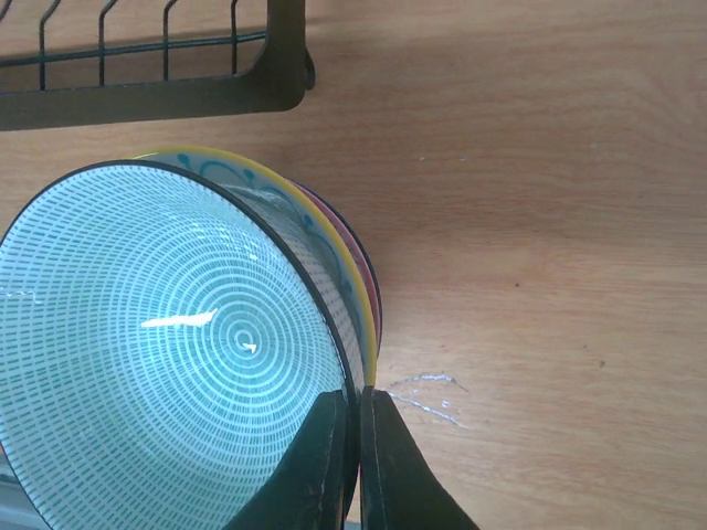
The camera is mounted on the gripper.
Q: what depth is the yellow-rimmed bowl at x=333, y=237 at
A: 0.11 m
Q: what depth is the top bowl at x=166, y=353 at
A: 0.15 m
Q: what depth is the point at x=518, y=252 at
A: 0.21 m
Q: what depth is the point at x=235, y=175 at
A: 0.11 m
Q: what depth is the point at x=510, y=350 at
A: 0.21 m
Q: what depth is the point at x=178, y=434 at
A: 0.14 m
